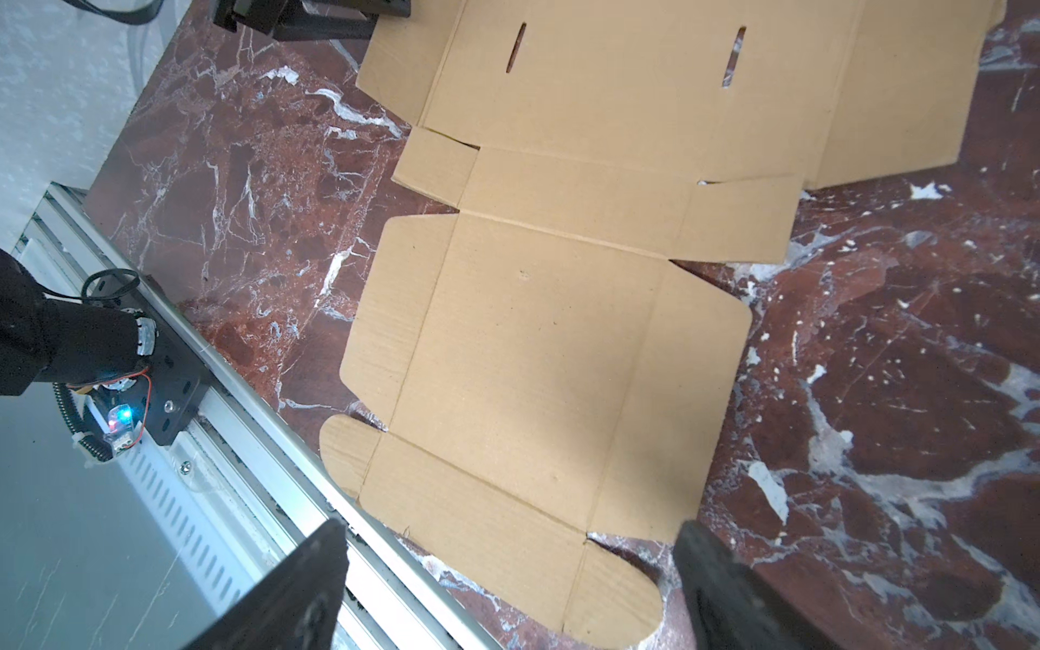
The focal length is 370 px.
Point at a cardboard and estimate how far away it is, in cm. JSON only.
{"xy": [543, 355], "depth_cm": 22.8}
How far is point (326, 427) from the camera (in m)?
0.26
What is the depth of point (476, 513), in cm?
22.3
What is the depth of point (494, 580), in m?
0.21
